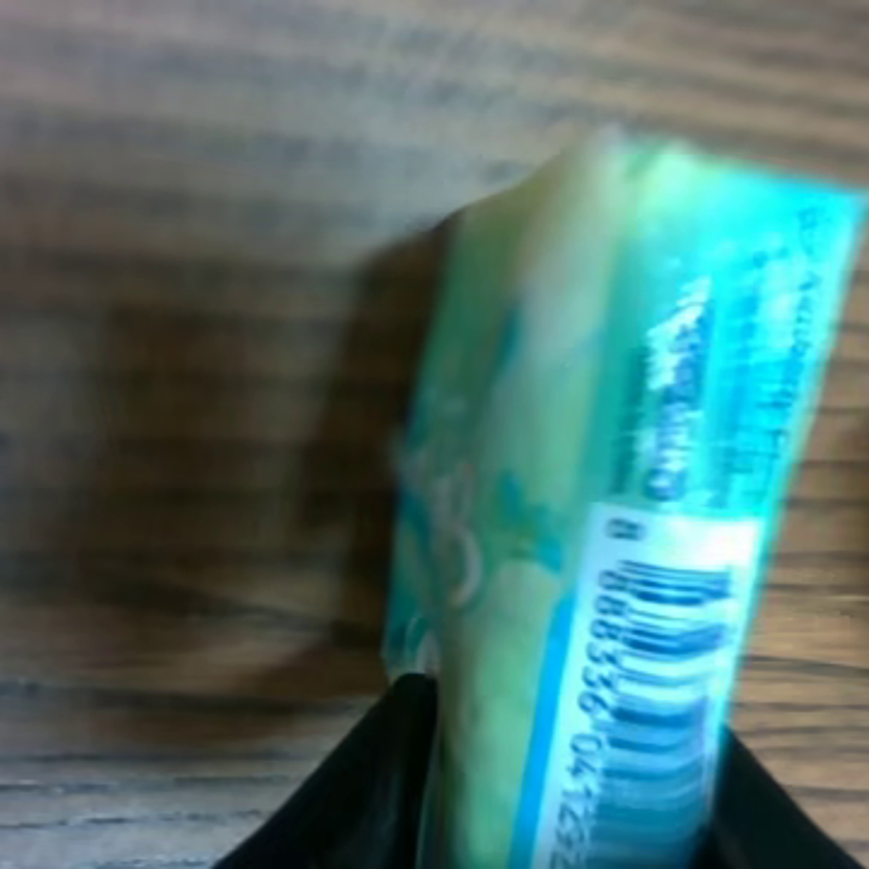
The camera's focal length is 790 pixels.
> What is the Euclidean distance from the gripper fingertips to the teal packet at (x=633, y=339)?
5.5 cm
